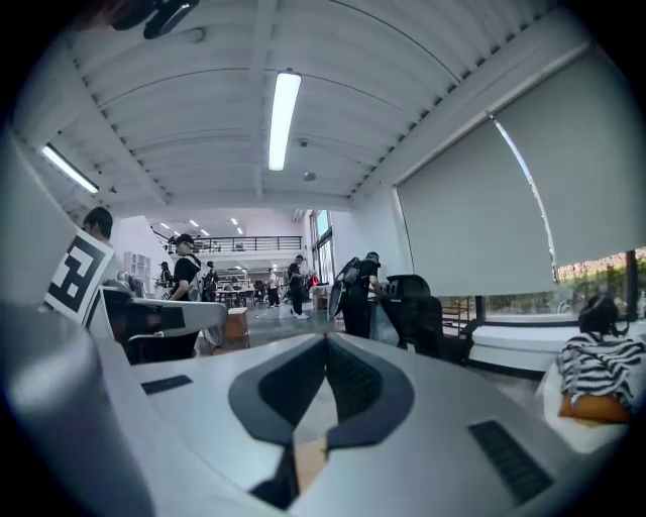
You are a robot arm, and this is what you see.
Q: depth from camera for the spot at (261, 171)
A: 2.06 m
Q: I need to know if the spot at (390, 189) is closer than 3.4 m to the camera. Answer yes or no.
A: yes
Q: Distance of the spot at (275, 135) from the lens?
A: 1.27 m
Q: Find the distance between the spot at (334, 304) and the spot at (390, 189).
A: 2.03 m
Q: the depth at the spot at (369, 203)?
A: 2.80 m
Q: Which is nearest the camera out of the spot at (348, 191) and the spot at (211, 174)?
A: the spot at (211, 174)
Q: Looking at this photo, what's the depth of the spot at (334, 304)?
A: 1.90 m
